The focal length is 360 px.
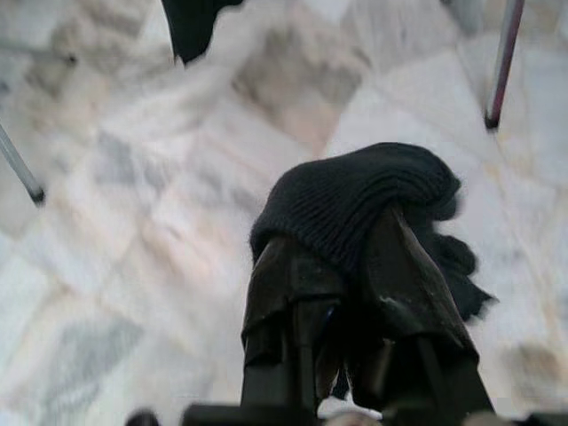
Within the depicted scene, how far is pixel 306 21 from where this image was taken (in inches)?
37.74

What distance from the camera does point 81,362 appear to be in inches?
28.93

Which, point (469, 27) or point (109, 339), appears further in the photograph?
point (469, 27)

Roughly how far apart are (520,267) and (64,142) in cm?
107.2

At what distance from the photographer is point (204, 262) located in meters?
0.768

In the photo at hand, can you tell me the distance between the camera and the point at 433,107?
81.9cm

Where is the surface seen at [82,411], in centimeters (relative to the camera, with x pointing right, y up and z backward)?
(-38.5, -38.6, -70.3)

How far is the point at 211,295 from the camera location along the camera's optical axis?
74.0cm

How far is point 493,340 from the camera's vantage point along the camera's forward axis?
2.101ft

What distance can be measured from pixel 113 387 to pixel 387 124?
0.785 metres

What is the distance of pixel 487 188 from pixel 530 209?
0.276 ft

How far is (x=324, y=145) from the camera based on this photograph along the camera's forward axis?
32.44 inches

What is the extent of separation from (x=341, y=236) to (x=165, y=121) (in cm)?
92.9

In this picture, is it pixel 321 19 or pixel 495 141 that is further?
pixel 321 19

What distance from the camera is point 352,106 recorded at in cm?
84.8

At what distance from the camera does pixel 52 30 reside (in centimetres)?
111.3

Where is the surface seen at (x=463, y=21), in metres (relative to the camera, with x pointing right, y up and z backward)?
(0.443, 0.463, -0.895)

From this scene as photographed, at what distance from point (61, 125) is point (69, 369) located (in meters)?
0.607

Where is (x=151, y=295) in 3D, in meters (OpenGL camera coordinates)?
(-0.275, -0.177, -0.760)

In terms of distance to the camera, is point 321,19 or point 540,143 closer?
point 540,143

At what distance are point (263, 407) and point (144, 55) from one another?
3.678ft
